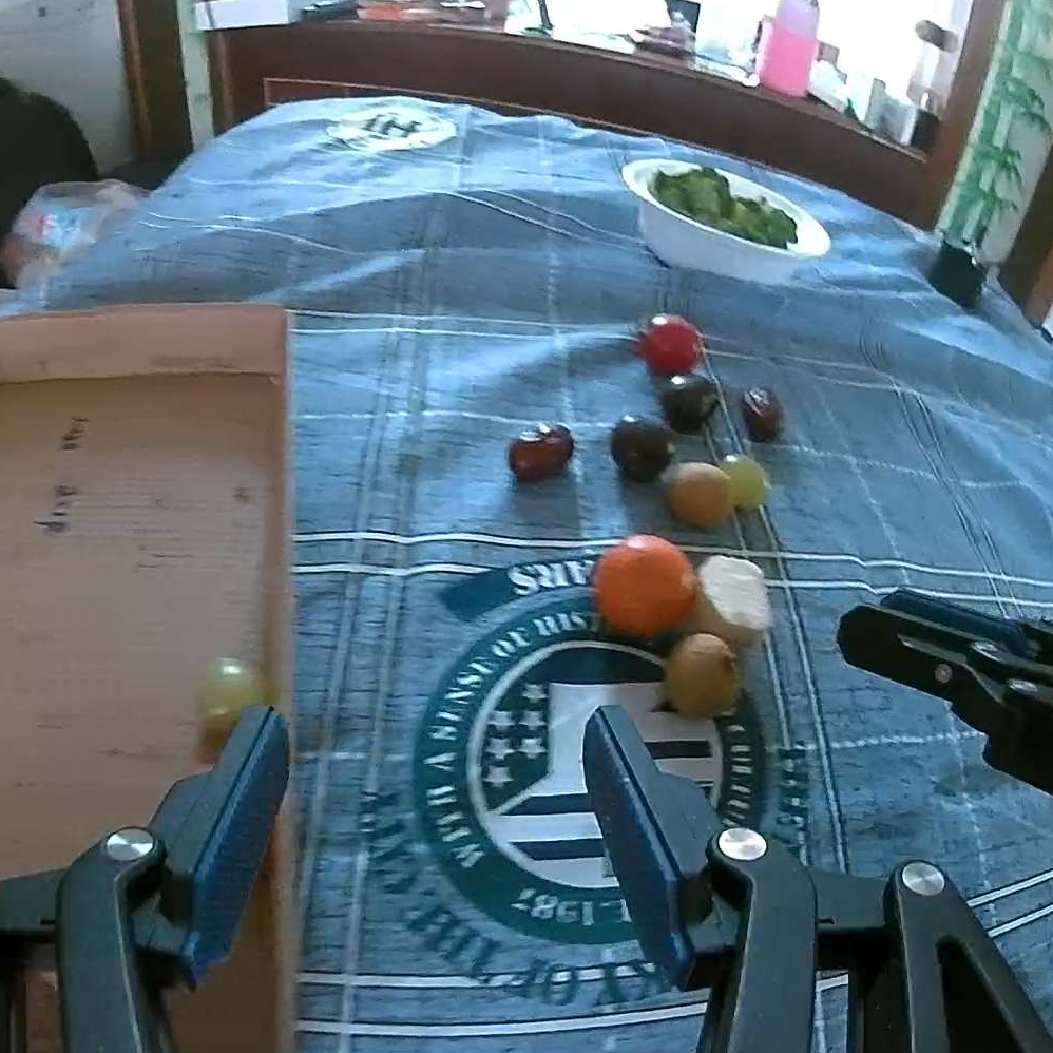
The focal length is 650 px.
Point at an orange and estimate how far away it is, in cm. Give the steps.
Pixel: (645, 580)
Endpoints: (597, 608), (688, 563)
Size in the image = sqrt((688 - 597)^2 + (608 - 563)^2) = 102 px
Real size ≈ 3.5 cm
Distance from the camera = focal length * real size / size in the image = 650 * 3.5 / 102 = 22.3 cm
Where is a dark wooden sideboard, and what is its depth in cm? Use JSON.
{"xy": [264, 65], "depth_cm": 89.1}
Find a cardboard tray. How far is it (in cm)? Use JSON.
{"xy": [48, 523], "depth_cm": 22.7}
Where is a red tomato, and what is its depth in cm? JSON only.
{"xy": [668, 342], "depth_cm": 30.3}
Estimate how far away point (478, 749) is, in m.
0.194
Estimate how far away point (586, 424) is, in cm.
29.1
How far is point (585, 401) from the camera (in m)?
0.302
